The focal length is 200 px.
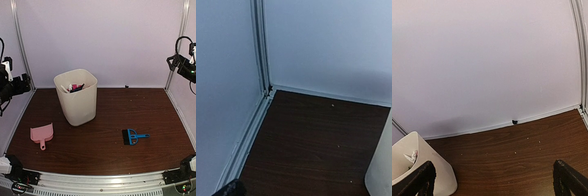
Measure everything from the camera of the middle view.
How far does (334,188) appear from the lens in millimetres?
457

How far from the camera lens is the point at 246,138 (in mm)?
579

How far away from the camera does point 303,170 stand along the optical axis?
0.50m

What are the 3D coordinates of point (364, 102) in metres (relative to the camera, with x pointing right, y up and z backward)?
(0.239, -0.015, -0.669)

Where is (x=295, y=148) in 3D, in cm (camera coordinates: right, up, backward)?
(0.1, -13.6, -54.7)

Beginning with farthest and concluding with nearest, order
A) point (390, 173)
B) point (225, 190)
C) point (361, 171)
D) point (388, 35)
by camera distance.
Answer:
point (388, 35) → point (361, 171) → point (390, 173) → point (225, 190)

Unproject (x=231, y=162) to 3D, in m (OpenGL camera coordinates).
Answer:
(-0.172, -0.171, -0.521)

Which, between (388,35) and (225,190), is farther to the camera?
(388,35)

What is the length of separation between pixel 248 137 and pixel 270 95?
18.4 centimetres

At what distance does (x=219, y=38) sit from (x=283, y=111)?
1.032 feet

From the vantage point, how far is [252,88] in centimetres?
65.7

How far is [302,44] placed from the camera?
0.62m

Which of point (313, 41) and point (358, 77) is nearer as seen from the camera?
point (313, 41)

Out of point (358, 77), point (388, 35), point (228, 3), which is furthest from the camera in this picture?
point (358, 77)

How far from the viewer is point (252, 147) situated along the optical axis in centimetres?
55.4

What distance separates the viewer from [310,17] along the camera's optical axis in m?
0.55

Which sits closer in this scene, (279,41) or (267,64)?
(279,41)

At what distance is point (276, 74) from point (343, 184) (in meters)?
0.44

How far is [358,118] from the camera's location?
0.62 meters

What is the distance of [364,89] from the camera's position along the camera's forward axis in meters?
0.67

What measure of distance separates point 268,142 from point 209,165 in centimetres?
18.3

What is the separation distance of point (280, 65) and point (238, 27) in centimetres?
23.5

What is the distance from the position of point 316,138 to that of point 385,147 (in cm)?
27.3
